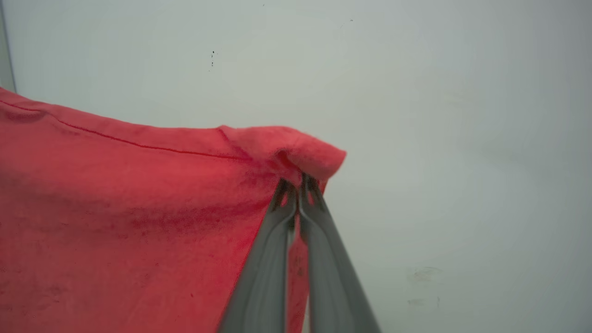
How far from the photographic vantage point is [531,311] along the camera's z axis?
1.741ft

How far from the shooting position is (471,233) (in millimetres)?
517

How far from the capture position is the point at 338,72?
0.498m

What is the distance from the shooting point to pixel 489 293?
0.544 metres

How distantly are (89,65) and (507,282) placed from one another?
124.5 cm

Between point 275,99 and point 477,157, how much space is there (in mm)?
464

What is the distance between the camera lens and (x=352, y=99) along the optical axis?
506mm

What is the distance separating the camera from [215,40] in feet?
1.763

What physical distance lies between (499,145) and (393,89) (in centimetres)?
25.2

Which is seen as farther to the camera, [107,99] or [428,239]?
[107,99]

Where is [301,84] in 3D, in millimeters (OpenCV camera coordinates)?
(15, -184, 523)

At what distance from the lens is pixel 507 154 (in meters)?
0.464

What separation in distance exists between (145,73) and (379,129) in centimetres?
61.2

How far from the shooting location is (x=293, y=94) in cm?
53.2

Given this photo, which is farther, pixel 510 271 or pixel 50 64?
pixel 50 64

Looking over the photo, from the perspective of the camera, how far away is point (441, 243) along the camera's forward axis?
1.767 ft

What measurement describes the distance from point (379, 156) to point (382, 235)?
0.204 m

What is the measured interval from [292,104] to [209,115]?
21.9 centimetres

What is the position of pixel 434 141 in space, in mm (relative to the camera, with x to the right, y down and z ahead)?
(305, -49, 489)

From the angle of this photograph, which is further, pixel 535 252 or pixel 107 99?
pixel 107 99

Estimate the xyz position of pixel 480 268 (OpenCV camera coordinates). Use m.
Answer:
(0.450, 0.253, 0.533)
